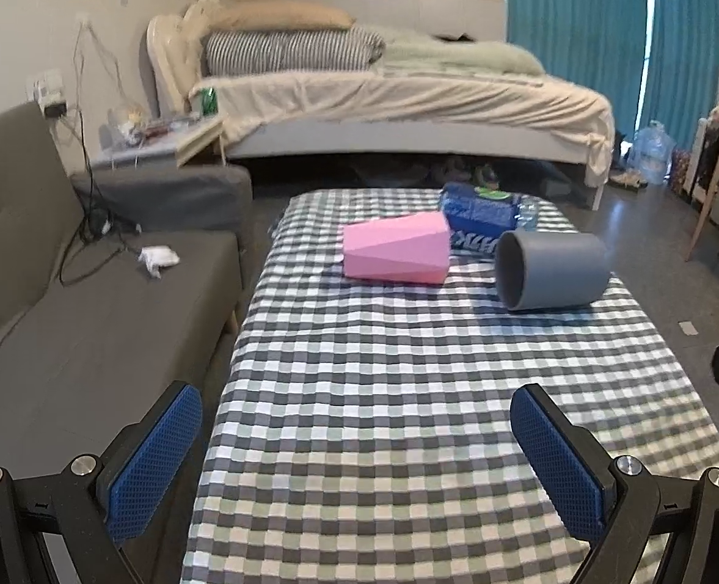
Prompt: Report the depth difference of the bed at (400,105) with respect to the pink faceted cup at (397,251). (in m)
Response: 1.083 m

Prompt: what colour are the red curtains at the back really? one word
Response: Teal

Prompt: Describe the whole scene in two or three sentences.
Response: Two gripper fingers with blue pads face a surface covered in a checkered cloth, with a pink faceted object, a grey cylinder and a blue pack near the far end. A dark sofa with cables and a crumpled white item is on the left. Behind are a bed with a striped pillow and teal curtains.

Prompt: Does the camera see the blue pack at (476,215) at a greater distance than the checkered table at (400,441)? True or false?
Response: true

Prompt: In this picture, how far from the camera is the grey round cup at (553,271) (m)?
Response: 0.285 m

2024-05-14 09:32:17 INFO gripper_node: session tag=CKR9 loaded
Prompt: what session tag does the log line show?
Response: CKR9

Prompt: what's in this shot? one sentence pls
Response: A gripper's view of a checkered-cloth table holding a few objects, with a sofa on the left and a bed behind.

